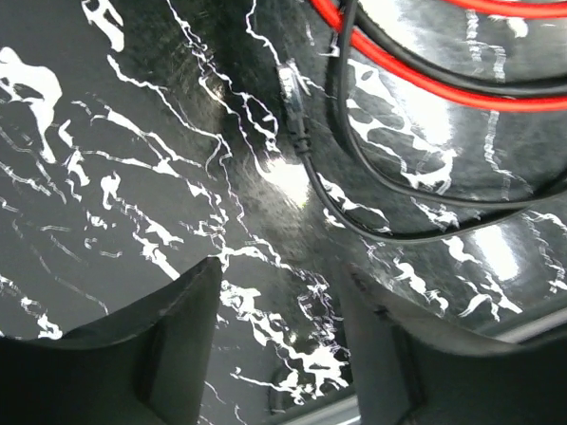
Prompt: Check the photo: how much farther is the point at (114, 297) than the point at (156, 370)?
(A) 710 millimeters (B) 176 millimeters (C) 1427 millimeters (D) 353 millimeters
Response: B

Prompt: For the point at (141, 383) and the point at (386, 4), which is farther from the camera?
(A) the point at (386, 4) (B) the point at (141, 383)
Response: A

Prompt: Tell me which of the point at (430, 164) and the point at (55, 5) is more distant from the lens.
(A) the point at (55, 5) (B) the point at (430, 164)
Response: B

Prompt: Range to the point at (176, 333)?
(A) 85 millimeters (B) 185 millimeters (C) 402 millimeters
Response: A

